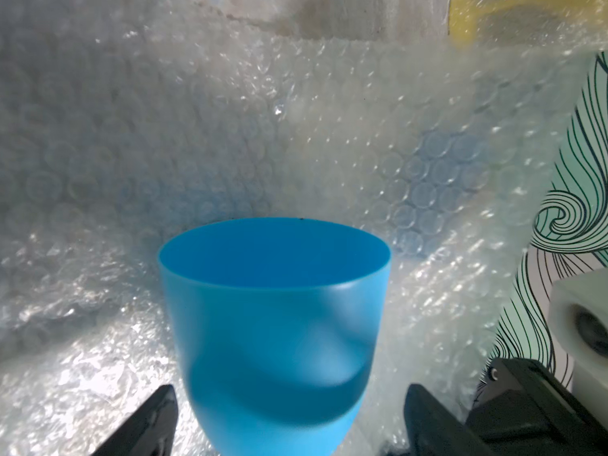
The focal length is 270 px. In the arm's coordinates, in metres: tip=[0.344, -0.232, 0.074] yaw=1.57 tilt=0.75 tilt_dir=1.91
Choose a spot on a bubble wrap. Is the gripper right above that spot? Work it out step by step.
Bubble wrap: at (113, 120)
Where the gripper would land: (210, 321)
Error right in the image ≈ -0.031 m
Error up in the image ≈ 0.088 m
Image right, in the arm's axes = (cos(yaw), sin(yaw)) = (cos(1.57), sin(1.57)) = (0.001, 1.000)
Image up, in the arm's axes = (-sin(yaw), cos(yaw)) = (-1.000, 0.001)
Move = error right · image right + error up · image up = -0.031 · (0.001, 1.000) + 0.088 · (-1.000, 0.001) = (-0.088, -0.031) m
Target = tip + move = (0.344, -0.232) + (-0.088, -0.031) = (0.256, -0.263) m
Length of the move = √((-0.088)² + (-0.031)²) = 0.093 m
Lined up (within 0.02 m)? 0.093 ≥ 0.02, so no
